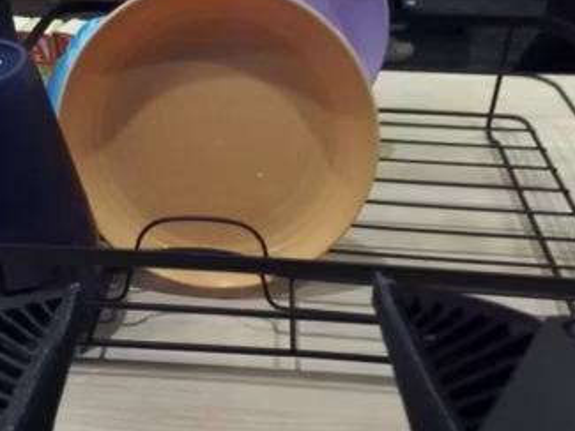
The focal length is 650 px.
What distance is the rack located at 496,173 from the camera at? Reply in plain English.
Estimated at 0.518 m.
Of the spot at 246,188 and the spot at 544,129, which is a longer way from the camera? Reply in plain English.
The spot at 544,129 is the farther one.
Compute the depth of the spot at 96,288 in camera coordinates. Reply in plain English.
It's roughly 0.347 m from the lens.
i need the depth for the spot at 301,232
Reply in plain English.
Close to 0.382 m.
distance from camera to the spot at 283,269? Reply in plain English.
About 0.280 m from the camera.
